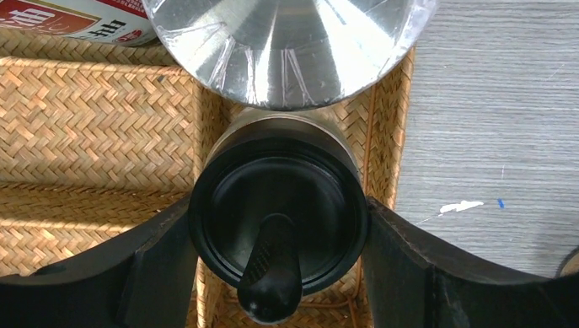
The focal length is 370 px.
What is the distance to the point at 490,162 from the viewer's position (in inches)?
9.64

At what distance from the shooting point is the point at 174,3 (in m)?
0.080

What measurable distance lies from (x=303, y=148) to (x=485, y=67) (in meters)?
0.177

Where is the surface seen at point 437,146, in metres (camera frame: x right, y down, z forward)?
(0.099, -0.012, 0.243)

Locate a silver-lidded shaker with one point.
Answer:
(286, 12)

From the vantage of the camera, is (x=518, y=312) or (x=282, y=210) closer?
(x=518, y=312)

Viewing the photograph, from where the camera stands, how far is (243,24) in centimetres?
8.0

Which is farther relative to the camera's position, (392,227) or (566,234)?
(566,234)

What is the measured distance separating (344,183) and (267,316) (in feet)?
0.153

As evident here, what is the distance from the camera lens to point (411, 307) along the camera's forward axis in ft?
0.284

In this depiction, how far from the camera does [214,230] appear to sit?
0.390ft

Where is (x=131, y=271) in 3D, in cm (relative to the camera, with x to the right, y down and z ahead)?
(-3.5, 2.4, 8.0)

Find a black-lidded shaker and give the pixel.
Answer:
[303,180]

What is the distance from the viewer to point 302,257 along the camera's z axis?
0.123m

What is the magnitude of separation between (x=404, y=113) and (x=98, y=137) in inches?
7.83

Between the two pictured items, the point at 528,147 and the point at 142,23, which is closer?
the point at 142,23

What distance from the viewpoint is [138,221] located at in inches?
8.08

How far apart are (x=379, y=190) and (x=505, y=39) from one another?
0.411ft

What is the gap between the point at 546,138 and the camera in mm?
240
